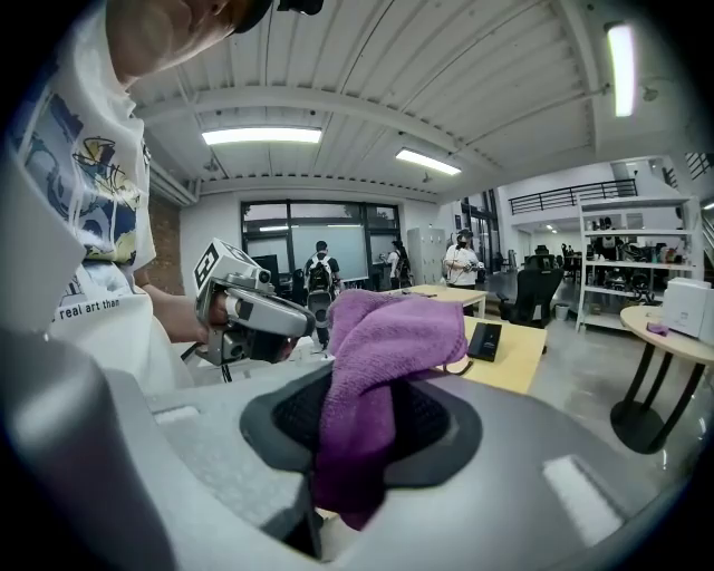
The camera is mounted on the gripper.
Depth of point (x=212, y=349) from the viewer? ~0.16 m
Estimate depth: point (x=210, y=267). ~0.16 m
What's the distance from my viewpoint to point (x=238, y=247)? ~2.48 m
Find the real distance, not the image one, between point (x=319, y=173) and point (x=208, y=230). ~2.19 m
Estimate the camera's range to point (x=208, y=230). ~2.22 m
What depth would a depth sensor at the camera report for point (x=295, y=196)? ~2.92 m
